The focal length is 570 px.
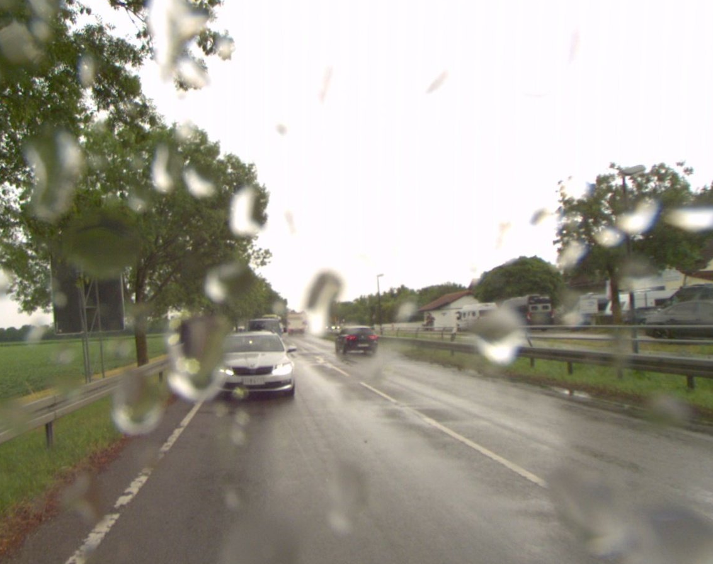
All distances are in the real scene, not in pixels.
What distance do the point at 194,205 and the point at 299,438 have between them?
728 inches

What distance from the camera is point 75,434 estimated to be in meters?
8.26

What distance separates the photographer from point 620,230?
38372 mm

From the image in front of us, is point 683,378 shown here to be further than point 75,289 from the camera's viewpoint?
No

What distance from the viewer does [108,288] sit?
15010 mm

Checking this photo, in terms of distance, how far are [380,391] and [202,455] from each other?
278 inches

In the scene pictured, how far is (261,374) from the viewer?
11253 mm

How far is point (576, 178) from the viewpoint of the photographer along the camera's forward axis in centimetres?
3845

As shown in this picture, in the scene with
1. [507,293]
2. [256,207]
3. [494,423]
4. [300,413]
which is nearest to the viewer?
[494,423]

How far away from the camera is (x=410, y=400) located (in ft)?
40.2

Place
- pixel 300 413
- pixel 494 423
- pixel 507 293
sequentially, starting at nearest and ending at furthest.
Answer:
pixel 494 423
pixel 300 413
pixel 507 293

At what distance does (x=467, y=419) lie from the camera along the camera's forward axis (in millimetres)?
9835

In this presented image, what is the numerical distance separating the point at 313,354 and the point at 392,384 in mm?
15361

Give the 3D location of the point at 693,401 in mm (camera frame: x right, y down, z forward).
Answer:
(5646, 2110, 11013)

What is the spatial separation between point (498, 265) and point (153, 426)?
53253mm

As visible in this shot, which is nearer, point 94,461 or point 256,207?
point 94,461

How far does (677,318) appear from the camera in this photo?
74.7ft

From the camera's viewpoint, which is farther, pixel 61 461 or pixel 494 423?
pixel 494 423

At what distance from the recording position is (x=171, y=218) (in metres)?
26.7

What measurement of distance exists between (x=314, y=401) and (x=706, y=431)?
21.6ft

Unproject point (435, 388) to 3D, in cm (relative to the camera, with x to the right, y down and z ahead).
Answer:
(176, 260, 1428)

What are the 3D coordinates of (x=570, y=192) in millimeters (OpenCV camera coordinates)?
(12456, -5242, 38582)

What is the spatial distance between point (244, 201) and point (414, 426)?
67.6 feet
